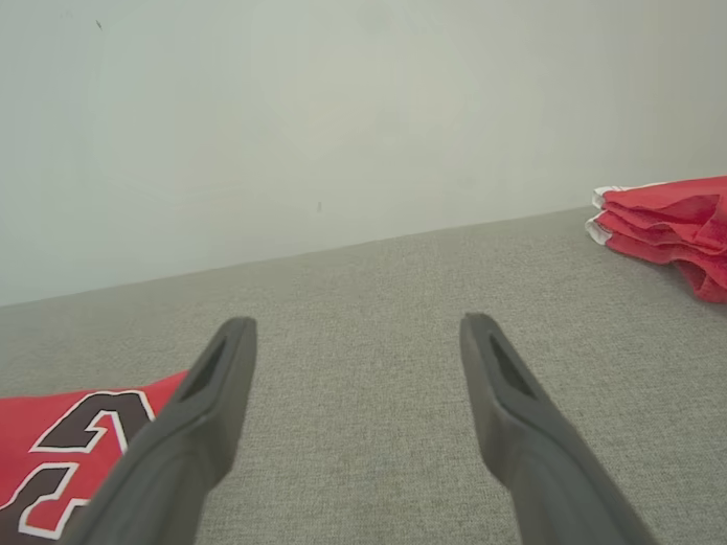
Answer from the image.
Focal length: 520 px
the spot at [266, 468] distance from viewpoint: 24 cm.
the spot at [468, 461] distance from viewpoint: 22 cm.
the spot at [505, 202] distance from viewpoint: 63 cm.
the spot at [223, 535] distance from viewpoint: 21 cm.
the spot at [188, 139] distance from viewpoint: 63 cm.
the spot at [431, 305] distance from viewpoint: 34 cm.
